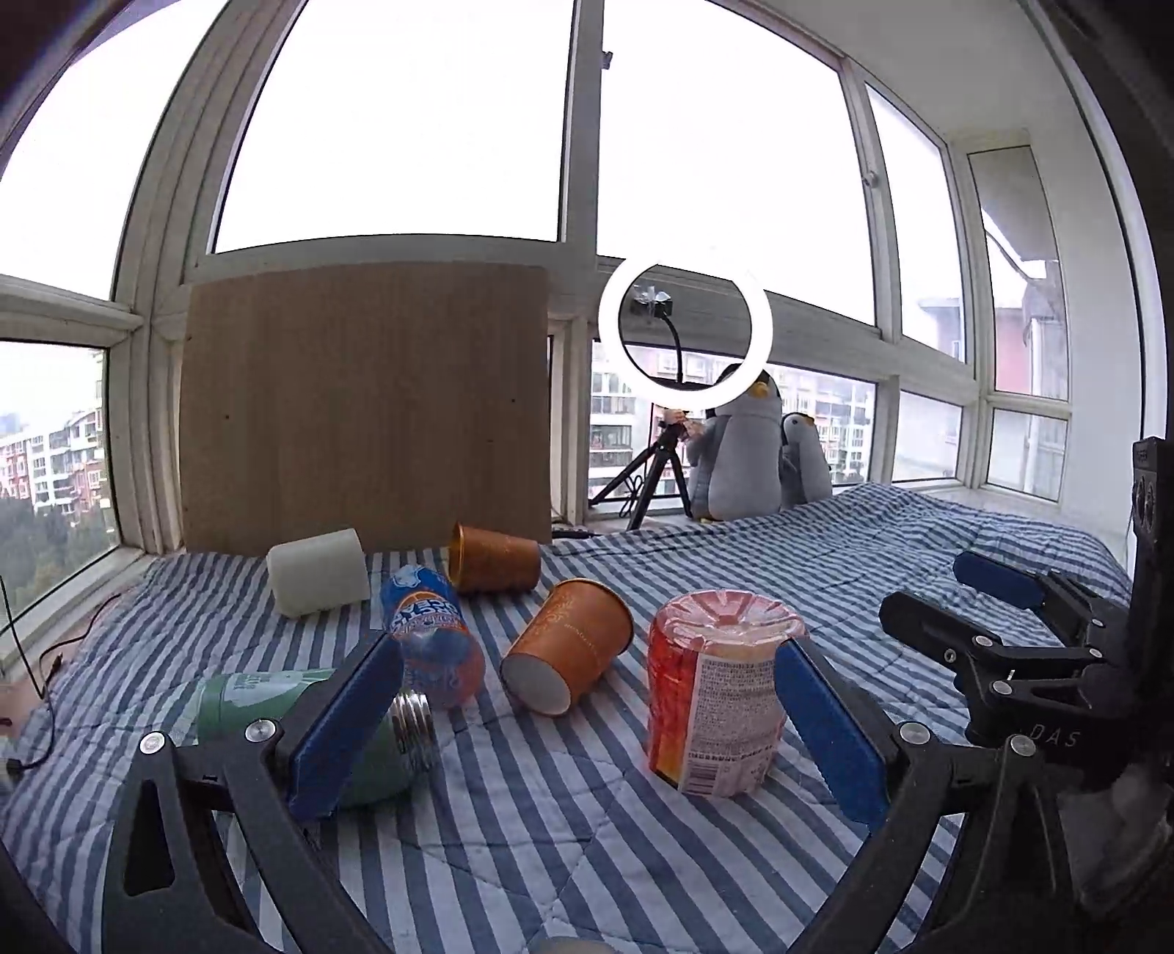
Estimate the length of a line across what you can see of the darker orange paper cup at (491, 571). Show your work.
Real span ~ 6.2 cm
Edges: (487, 593), (500, 532)
Apparent span = sqrt((500 - 487)**2 + (593 - 532)**2) = 62 px
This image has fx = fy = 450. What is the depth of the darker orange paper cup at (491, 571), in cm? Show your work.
Depth = focal length * real span / apparent span = 450 * 6.2 / 62 = 45.0 cm
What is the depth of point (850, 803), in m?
0.06
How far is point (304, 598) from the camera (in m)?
0.36
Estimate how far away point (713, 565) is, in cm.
54.9
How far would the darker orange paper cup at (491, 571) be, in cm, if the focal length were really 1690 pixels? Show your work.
Depth = focal length * real span / apparent span = 1690 * 6.2 / 62 = 169.0 cm
